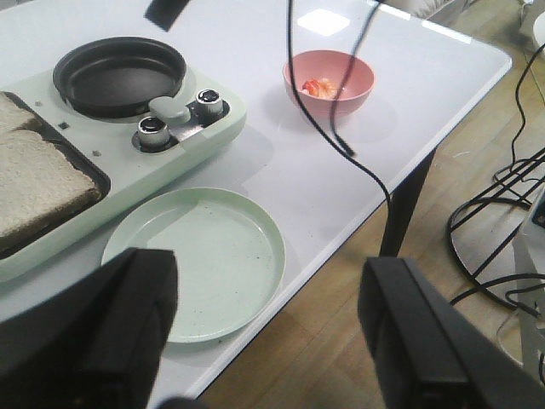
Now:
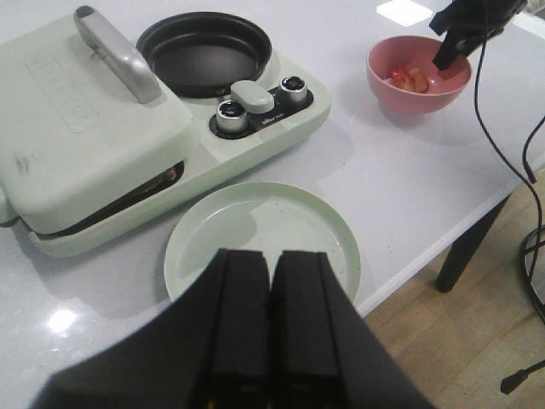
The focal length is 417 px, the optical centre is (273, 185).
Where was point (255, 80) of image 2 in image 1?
[172, 96]
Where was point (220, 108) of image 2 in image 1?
[140, 125]
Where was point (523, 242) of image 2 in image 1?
[448, 221]
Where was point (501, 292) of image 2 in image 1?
[435, 269]
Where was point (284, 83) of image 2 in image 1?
[201, 97]
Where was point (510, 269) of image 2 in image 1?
[440, 247]
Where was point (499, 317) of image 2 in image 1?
hidden
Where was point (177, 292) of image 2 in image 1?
hidden
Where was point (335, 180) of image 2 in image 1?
[258, 179]
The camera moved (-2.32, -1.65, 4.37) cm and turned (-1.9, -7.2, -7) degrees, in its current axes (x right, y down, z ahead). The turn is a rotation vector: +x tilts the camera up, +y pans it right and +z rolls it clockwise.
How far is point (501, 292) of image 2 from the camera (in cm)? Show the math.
Same point in image 1: (435, 269)
Lens distortion: small
Corrected for the turn = (435, 269) rotated by (1.9, 7.2, 7) degrees = (486, 282)
Shift in x = 486 - 501 = -15 px
Pixels from centre = 486 - 273 = 213 px
Depth = (focal length · move right - pixels from centre · move ahead) / shift = (417 · (-2.32) - 213 · 4.37) / (-15) = (-967.44 - 930.81) / (-15) = -1898.25 / (-15) = 126.5 cm
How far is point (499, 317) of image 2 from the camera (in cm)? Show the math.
Same point in image 1: hidden, so can't triangulate
Depth ≈ 120.8 cm
